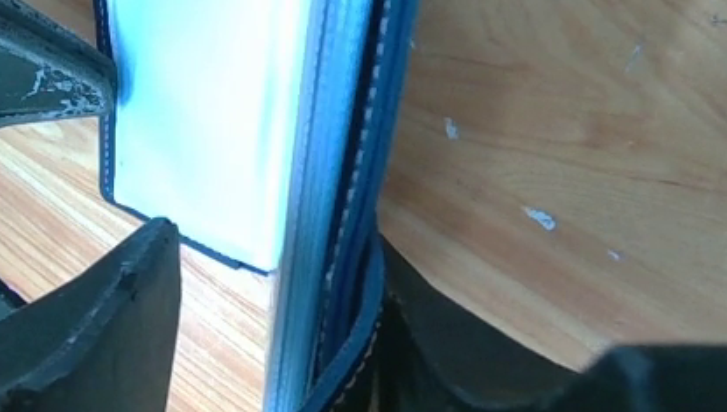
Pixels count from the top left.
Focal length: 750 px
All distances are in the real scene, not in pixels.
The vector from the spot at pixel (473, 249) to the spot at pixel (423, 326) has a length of 8.1 cm.
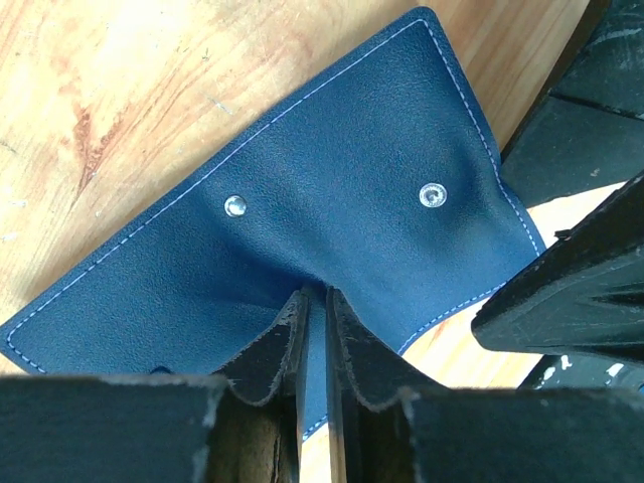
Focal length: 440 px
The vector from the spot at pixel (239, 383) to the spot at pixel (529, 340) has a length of 8.1 cm.
